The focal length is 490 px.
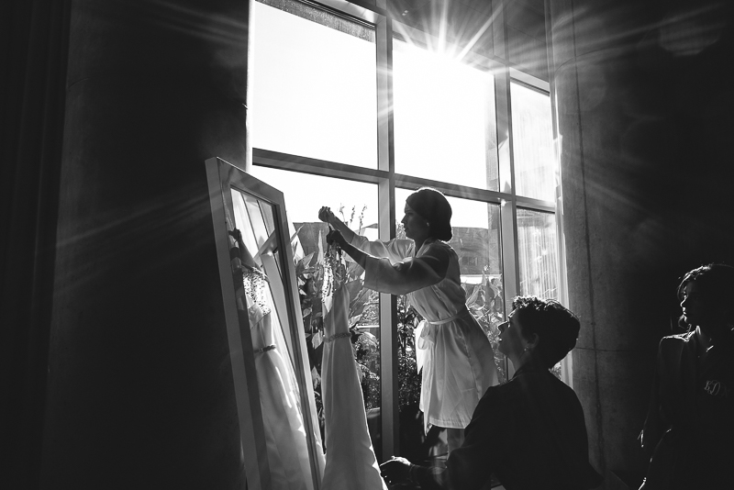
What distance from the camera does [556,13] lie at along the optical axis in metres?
3.92

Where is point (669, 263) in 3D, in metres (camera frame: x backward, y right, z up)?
(-3.39, 2.09, -0.13)

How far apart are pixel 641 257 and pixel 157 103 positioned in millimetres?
3214

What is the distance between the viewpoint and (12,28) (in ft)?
6.42

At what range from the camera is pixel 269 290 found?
192 centimetres

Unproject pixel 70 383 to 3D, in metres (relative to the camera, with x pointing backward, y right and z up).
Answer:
(-1.64, -0.99, -0.46)

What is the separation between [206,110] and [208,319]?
0.78m

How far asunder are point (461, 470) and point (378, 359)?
2.17 meters

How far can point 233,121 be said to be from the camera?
6.34 feet

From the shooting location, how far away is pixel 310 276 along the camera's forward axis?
317cm

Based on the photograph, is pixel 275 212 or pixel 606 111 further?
pixel 606 111

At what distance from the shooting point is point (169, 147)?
1.74 metres

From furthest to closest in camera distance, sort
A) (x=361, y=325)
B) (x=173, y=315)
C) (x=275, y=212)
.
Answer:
(x=361, y=325), (x=275, y=212), (x=173, y=315)

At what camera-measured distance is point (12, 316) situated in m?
1.83

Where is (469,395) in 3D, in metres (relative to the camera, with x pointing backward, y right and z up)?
(-2.32, 0.49, -0.71)

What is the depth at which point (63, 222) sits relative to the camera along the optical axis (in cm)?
174

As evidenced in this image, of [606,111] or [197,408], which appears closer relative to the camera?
[197,408]

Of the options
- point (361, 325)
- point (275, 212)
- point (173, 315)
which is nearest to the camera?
point (173, 315)

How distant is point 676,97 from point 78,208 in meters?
3.80

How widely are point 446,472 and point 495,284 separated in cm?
335

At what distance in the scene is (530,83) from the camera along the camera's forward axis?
507cm

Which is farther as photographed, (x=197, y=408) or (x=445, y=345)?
(x=445, y=345)

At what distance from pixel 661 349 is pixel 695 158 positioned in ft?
6.12
